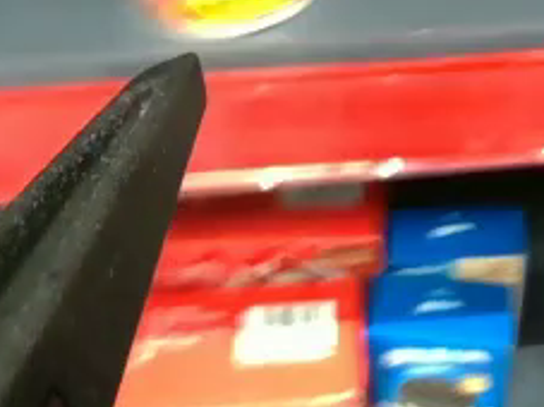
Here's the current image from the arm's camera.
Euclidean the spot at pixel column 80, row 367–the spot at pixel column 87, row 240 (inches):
0.5
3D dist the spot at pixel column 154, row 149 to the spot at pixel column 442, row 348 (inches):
16.4
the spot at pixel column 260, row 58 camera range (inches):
10.6
